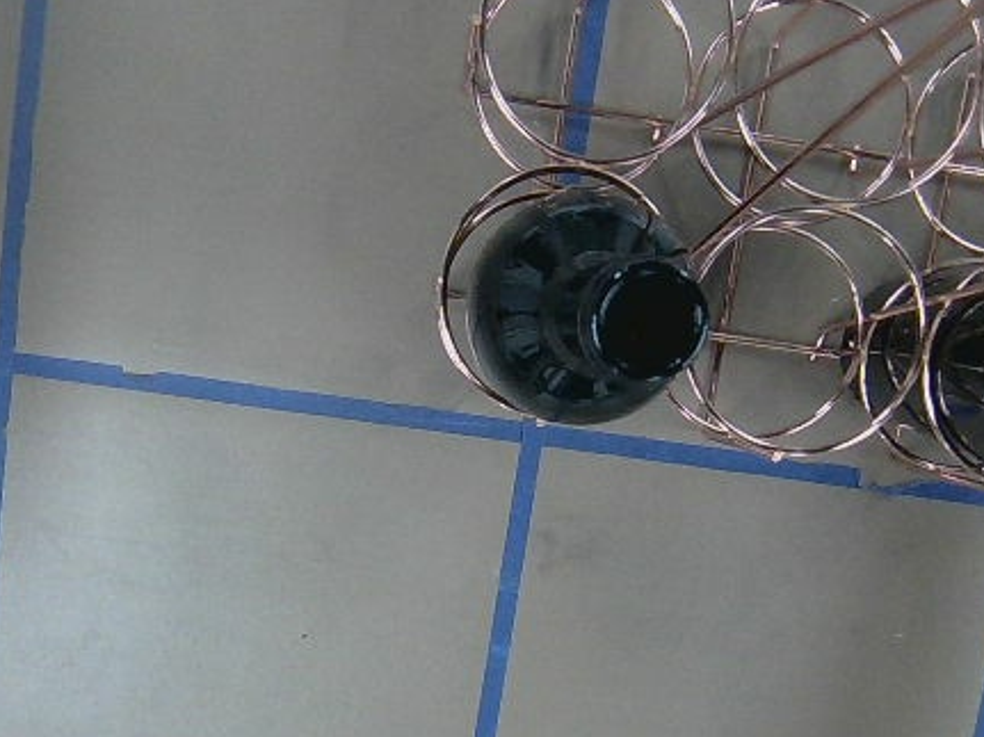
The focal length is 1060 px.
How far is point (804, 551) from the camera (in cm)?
49.6
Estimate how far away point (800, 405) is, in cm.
48.5
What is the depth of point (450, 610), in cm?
49.9
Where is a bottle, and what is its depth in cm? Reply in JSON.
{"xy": [587, 306], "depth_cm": 23.2}
